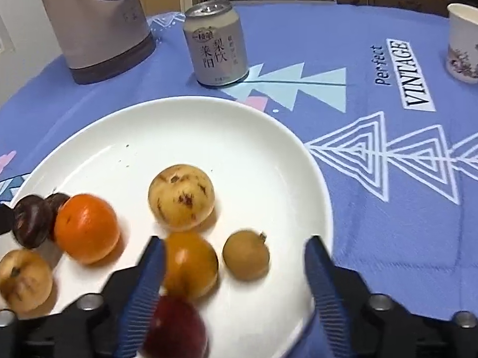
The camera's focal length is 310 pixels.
**Suppose the paper cup at pixel (476, 29) leans over sideways onto the drink can at pixel (212, 26). Which side of the paper cup at pixel (476, 29) should be propped, right or left, camera's view?**
left

**If the drink can at pixel (212, 26) were turned to face toward the paper cup at pixel (476, 29), which way would it face in the image, right or left?**
right

